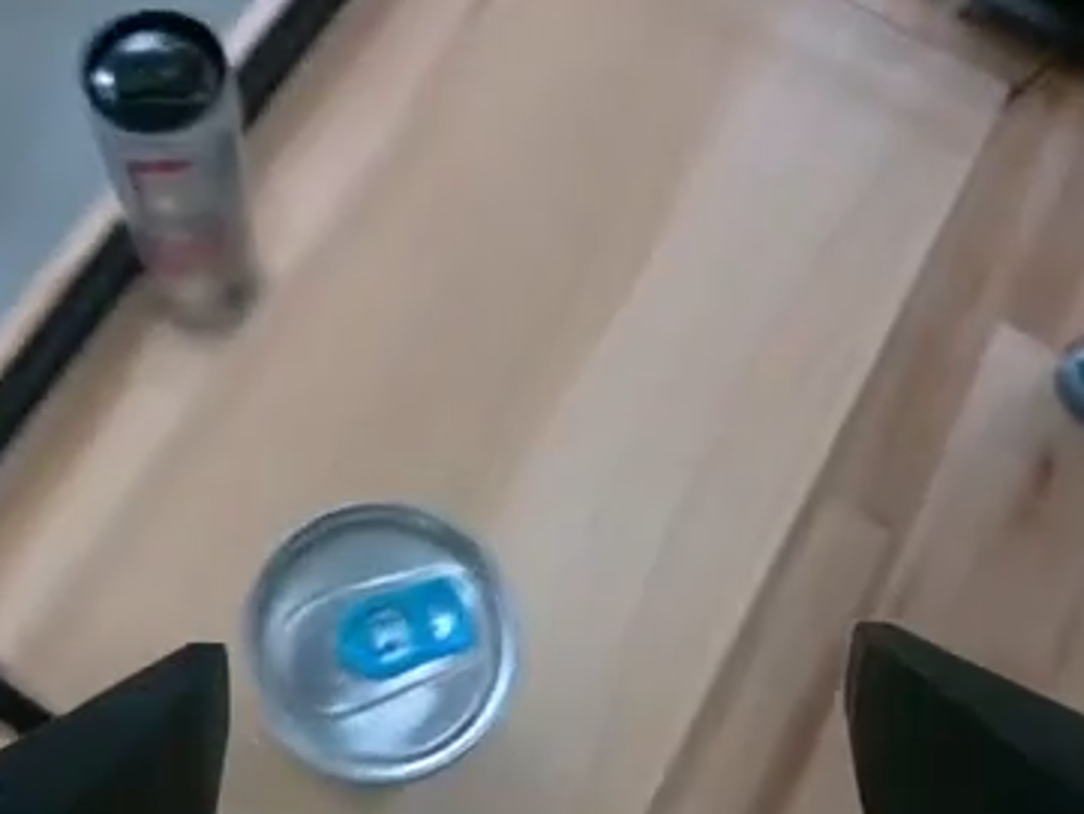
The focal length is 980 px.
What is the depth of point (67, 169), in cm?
145.7
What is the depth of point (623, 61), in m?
0.38
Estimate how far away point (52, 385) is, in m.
0.48
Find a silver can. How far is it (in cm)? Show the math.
Pixel: (379, 632)
Edges: (381, 506), (381, 782)
Apparent size = 782 - 506 = 276 px
True size ~ 5.0 cm
Distance = focal length * true size / apparent size = 980 * 5.0 / 276 = 17.8 cm
